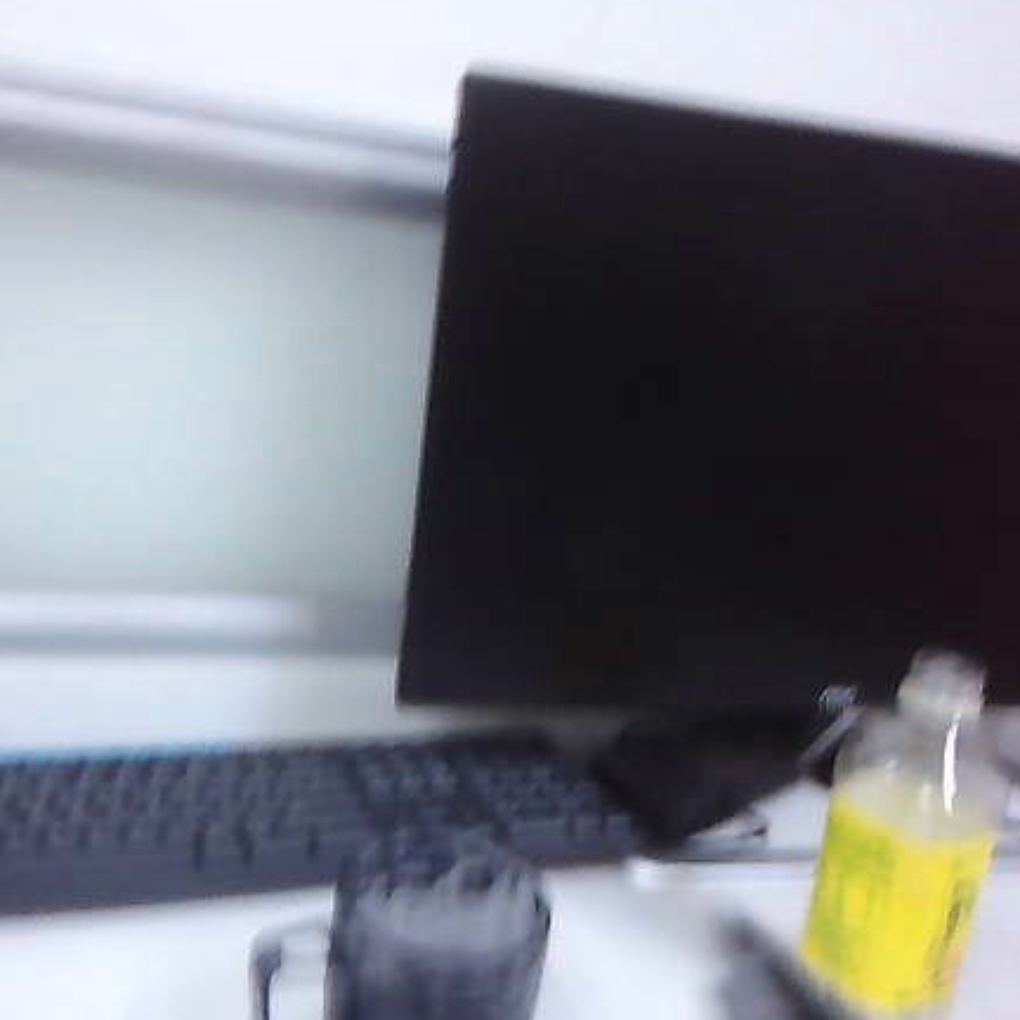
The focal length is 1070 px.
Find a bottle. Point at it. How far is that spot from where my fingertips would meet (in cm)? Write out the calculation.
Where the fingertips would meet: at (290, 965), depth: about 9.5 cm
Bottle: at (910, 877), depth: about 45.3 cm
Ahead = object depth - fingertip depth = 45.3 - 9.5 = 35.8 cm
Right of the fingertips: about 22.6 cm
Down from the fingertips: about 10.5 cm
Distance = sqrt(ahead^2 + right^2 + down^2) = sqrt(35.8^2 + 22.6^2 + 10.5^2) = 43.6 cm
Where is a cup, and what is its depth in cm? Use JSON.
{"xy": [437, 971], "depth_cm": 34.2}
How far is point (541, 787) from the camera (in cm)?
62.1
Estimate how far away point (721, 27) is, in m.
0.624
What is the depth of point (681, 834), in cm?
61.3
